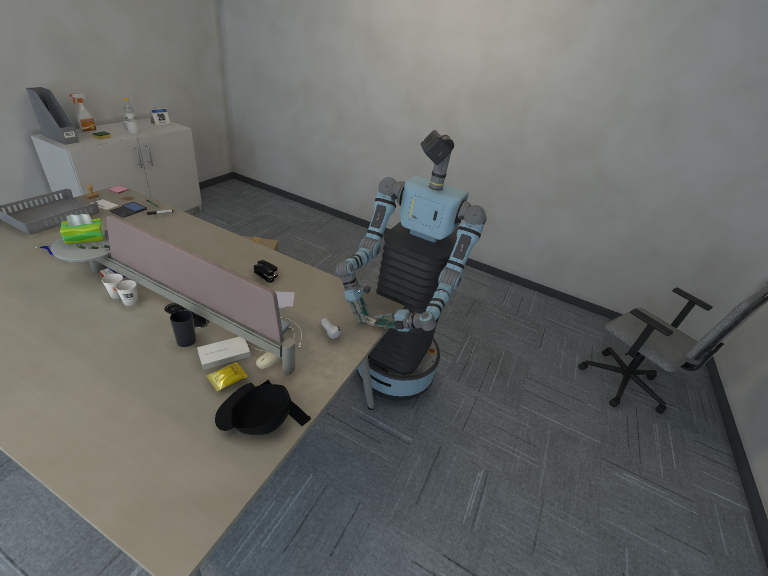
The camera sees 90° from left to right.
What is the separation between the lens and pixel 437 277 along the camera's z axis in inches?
70.23

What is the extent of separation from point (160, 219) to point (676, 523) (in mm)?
3164

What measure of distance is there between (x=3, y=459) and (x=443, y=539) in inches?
79.42

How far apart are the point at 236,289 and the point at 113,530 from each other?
71.3 cm

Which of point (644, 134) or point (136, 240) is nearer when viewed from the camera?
point (136, 240)

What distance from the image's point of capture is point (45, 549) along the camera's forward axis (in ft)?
4.905

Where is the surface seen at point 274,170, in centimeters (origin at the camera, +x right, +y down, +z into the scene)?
(-121.4, -130.2, 425.6)

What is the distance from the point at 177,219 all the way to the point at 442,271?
1549 mm

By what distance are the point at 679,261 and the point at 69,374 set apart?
3.696 meters

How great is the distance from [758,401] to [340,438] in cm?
253.0

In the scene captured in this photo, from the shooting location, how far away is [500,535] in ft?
5.831

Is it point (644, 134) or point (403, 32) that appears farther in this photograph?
point (403, 32)

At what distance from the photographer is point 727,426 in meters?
2.493

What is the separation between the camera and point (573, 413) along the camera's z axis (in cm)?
242.6

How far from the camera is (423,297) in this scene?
72.46 inches

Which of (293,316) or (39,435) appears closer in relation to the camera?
(39,435)

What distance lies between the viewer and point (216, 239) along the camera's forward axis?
2.071 metres

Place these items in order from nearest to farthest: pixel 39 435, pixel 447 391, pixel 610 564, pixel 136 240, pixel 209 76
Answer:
pixel 39 435 < pixel 136 240 < pixel 610 564 < pixel 447 391 < pixel 209 76

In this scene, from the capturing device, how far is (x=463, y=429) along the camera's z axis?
2213mm

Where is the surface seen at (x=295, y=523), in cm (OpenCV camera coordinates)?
(-39.1, 103.9, 169.5)

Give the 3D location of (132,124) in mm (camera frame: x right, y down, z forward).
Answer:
(-1954, -1270, 2983)

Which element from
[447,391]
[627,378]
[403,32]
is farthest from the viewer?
[403,32]

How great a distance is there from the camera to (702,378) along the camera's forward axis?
9.440ft
